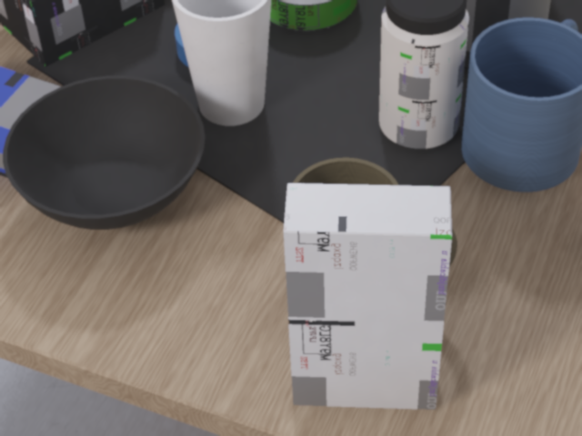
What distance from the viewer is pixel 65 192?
934 millimetres

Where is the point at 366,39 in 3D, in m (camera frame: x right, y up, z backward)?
(0.061, 0.146, -1.044)

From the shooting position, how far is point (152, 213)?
880 millimetres

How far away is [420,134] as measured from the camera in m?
0.939

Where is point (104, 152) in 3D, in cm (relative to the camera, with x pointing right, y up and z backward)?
(-14.0, 4.9, -96.0)

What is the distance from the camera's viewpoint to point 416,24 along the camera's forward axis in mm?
867

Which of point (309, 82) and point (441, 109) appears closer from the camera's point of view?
point (441, 109)

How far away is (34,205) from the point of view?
2.856 feet

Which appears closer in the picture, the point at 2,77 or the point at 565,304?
the point at 565,304

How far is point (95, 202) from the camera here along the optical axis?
92.7 cm

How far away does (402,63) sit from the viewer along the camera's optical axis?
89.4 centimetres

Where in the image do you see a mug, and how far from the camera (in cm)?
[519, 124], 87.8 cm

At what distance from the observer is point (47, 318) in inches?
34.09

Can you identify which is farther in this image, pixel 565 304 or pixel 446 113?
pixel 446 113

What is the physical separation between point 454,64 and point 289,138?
0.473 feet

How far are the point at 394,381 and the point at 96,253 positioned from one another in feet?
0.801

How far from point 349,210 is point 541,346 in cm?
21.3

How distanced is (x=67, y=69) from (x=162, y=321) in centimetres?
27.1
